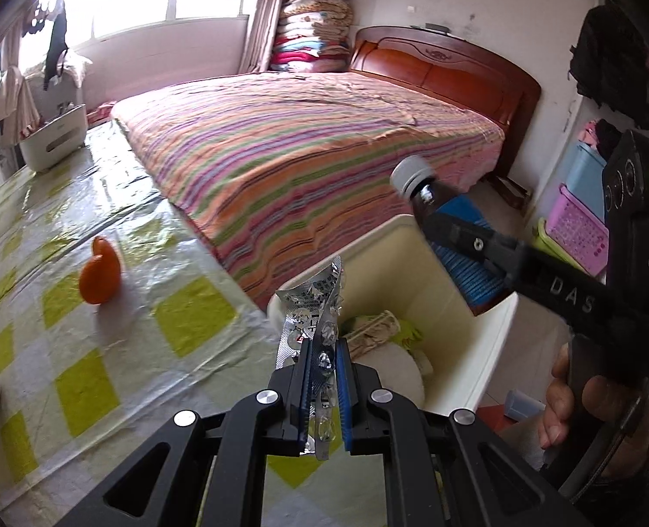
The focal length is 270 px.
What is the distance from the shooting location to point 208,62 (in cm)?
193.4

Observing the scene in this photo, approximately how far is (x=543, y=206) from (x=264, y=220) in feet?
4.616

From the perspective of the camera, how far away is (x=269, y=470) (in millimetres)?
113

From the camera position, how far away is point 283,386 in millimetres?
87

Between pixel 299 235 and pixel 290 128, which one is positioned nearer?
pixel 299 235

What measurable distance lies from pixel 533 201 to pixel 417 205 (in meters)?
1.536

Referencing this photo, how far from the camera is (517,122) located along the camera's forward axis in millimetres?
1349

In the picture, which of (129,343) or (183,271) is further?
(183,271)

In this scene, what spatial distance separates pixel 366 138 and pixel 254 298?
0.379 meters

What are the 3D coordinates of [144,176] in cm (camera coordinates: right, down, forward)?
(-27.1, -13.6, 32.1)

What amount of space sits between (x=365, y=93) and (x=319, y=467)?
135.3 centimetres

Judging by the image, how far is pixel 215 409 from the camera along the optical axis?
13.4 centimetres

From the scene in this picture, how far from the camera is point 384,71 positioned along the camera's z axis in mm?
1808

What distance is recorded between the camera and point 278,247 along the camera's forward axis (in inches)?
15.28

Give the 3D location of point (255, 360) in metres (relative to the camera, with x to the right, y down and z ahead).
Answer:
(-0.045, 0.063, 0.162)

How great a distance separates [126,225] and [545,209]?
1584 mm

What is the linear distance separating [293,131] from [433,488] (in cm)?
51.1

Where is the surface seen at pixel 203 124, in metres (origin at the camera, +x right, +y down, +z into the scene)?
(-0.253, -0.299, 0.467)

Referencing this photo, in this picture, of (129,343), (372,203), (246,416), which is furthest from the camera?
(372,203)

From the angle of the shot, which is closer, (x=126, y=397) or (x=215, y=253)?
(x=126, y=397)

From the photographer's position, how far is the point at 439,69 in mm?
1530

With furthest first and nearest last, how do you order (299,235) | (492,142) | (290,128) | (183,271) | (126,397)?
(492,142)
(290,128)
(299,235)
(183,271)
(126,397)

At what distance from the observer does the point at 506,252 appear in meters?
0.094
